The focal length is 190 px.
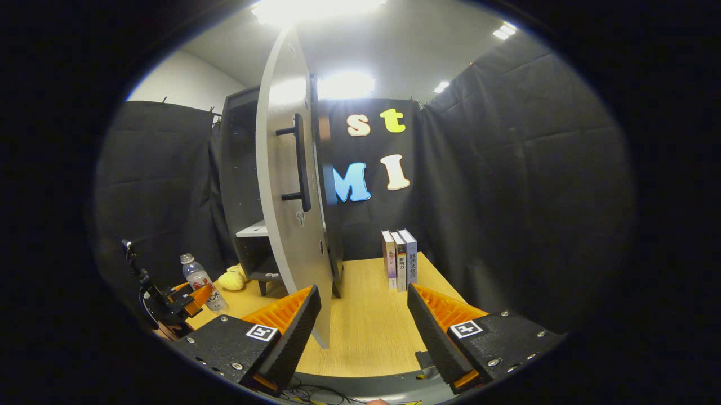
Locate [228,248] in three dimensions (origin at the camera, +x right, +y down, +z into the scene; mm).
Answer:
(-1008, 366, 1059)

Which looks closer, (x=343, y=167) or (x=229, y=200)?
(x=229, y=200)

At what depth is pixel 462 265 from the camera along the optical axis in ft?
2.957

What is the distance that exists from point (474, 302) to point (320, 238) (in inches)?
38.10

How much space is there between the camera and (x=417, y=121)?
132.1 cm

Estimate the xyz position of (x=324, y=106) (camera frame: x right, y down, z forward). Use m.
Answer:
(-0.143, -0.446, 0.596)

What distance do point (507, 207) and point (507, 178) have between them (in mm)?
147

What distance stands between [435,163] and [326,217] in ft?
3.201

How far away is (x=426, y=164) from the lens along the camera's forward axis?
122.6cm

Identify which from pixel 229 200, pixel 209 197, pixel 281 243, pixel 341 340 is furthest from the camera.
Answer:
pixel 209 197

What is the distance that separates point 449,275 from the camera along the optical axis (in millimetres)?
988

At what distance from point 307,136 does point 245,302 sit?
795mm

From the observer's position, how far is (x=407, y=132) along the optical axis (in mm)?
1306

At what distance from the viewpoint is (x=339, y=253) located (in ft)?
2.284

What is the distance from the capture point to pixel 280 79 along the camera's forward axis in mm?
184

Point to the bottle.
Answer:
(201,281)

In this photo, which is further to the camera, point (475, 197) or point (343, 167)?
point (343, 167)

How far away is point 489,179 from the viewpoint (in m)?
0.707
